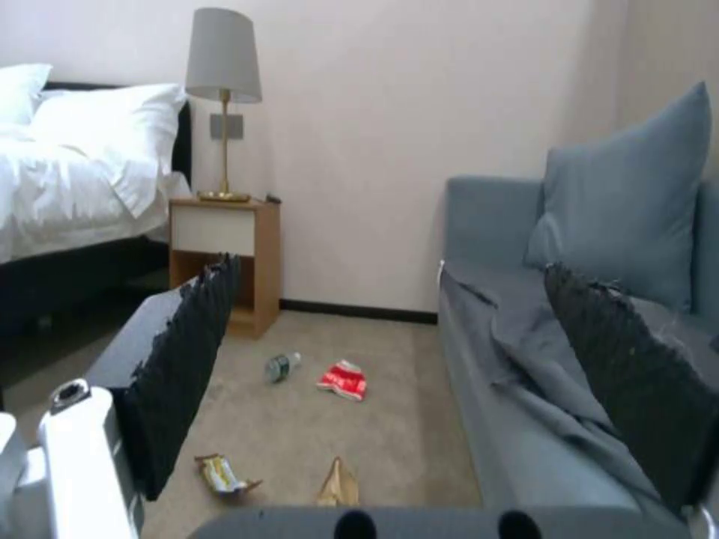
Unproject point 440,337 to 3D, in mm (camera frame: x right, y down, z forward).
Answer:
(358, 224, 1627)

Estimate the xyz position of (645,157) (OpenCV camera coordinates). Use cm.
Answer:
(90.4, -26.9, 114.6)

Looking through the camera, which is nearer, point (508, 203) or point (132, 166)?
point (132, 166)

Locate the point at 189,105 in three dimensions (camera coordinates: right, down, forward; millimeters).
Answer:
(-887, -645, 1881)

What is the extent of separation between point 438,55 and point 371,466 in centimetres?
146.8

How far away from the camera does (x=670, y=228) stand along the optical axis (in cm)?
107.9

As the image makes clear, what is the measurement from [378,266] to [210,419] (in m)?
1.055

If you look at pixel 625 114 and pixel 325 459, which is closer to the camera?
pixel 325 459

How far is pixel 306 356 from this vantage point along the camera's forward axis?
1.479 m

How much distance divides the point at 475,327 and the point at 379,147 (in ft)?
3.795

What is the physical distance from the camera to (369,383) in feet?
4.318

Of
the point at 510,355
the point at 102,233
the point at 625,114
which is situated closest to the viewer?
the point at 510,355

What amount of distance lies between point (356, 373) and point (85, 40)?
195.1 cm

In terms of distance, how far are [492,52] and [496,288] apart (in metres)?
1.095

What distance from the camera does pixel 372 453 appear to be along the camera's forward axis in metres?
0.981

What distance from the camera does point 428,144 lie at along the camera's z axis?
5.961 feet

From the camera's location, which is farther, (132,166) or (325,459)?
(132,166)

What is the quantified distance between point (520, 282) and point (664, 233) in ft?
1.391

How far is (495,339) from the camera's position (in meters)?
0.710

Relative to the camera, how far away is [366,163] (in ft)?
6.093

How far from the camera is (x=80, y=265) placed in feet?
4.028

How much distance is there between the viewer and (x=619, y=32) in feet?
5.478

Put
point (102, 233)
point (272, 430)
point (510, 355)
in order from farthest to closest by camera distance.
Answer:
point (102, 233) > point (272, 430) > point (510, 355)
